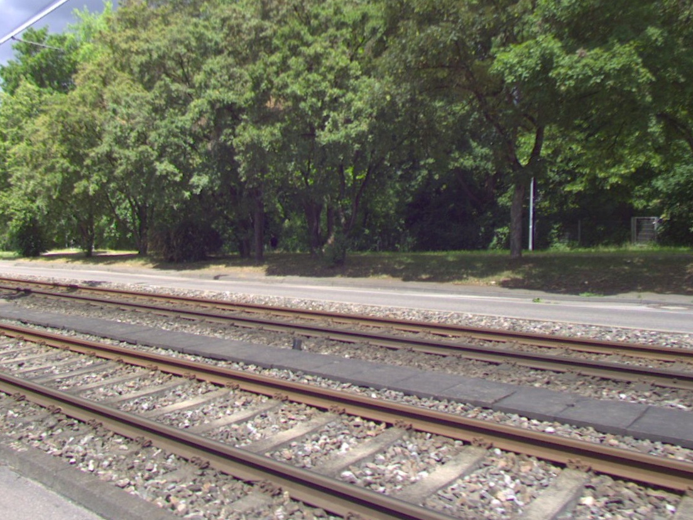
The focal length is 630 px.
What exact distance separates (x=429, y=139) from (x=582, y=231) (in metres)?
19.9

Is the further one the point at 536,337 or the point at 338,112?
the point at 338,112

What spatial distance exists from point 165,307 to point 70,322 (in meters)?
1.67

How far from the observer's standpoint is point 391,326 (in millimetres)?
9616

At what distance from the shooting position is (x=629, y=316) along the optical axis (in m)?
10.9

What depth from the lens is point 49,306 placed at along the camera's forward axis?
12.6 m

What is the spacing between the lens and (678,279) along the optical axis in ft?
49.8

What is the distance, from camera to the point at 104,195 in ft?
97.8

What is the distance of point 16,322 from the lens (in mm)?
10280

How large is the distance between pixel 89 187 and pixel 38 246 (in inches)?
465

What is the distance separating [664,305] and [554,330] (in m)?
4.81

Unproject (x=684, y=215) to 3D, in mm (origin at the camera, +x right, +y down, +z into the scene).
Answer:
(13533, -1790, 26541)

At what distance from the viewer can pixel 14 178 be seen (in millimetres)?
29822

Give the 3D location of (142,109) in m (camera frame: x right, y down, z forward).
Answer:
(-8.03, -5.79, 23.88)

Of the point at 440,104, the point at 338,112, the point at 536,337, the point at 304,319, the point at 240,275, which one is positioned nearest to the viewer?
the point at 536,337

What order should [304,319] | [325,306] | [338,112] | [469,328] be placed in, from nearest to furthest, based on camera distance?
[469,328]
[304,319]
[325,306]
[338,112]

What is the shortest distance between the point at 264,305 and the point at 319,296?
323cm

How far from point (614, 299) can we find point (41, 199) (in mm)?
30077

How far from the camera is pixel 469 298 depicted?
14378 mm

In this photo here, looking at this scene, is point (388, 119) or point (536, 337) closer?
point (536, 337)

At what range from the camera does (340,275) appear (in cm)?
2018

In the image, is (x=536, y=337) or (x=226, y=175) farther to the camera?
(x=226, y=175)

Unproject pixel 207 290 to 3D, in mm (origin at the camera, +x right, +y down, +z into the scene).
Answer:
(-3688, 783, 16331)
